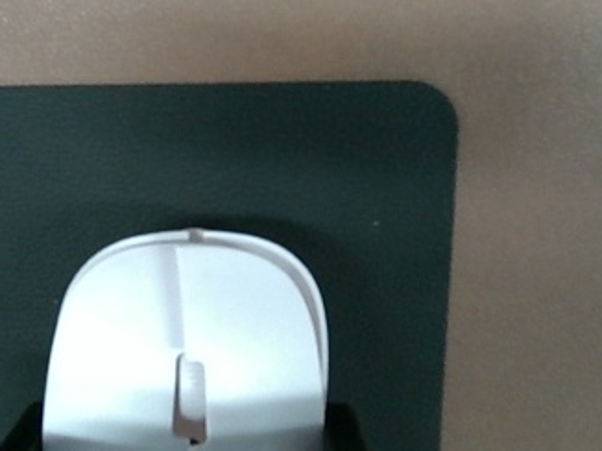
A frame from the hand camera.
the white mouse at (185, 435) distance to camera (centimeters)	14.1
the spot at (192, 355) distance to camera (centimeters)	14.1
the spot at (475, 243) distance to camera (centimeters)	17.3
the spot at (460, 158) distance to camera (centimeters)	16.7
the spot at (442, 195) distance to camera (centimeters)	16.9
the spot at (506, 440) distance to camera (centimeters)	18.7
